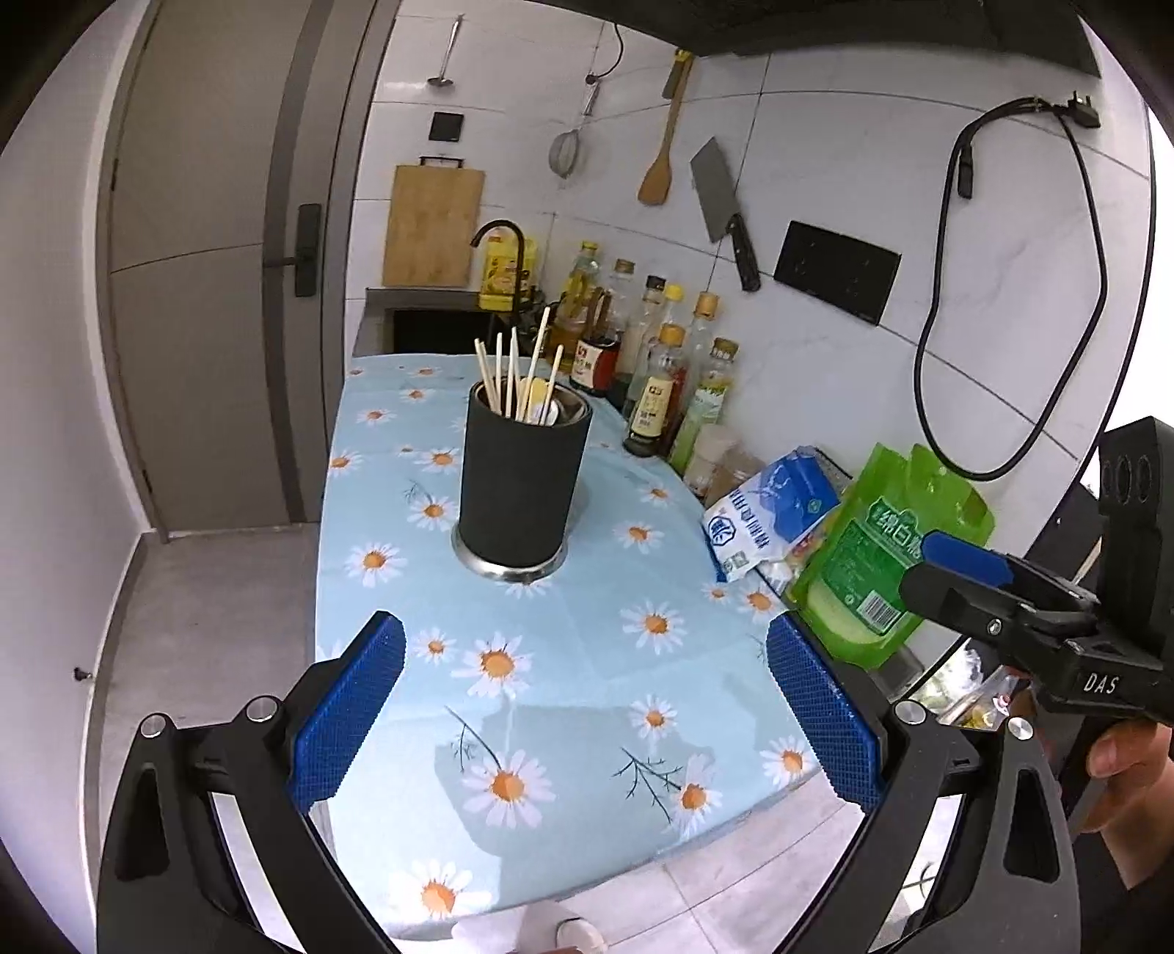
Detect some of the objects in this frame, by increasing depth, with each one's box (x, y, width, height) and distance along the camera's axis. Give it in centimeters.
- black cylindrical utensil holder: [453, 382, 139, 200]; 36.8 cm
- green plastic pouch: [790, 444, 204, 225]; 40.6 cm
- cleaver knife: [690, 138, 71, 154]; 57.5 cm
- glass sauce bottle: [623, 323, 64, 134]; 62.3 cm
- wooden spatula: [638, 56, 56, 149]; 72.0 cm
- metal strainer: [548, 82, 51, 97]; 96.5 cm
- wooden cutting board: [383, 165, 101, 123]; 104.6 cm

